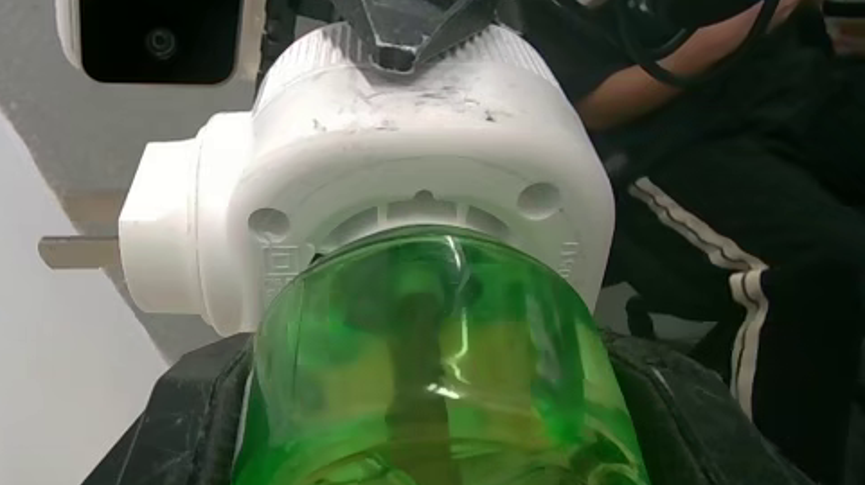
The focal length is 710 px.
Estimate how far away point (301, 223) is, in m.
0.10
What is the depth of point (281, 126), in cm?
9.5
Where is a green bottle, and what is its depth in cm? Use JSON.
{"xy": [439, 473], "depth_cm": 6.7}
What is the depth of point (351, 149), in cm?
8.9
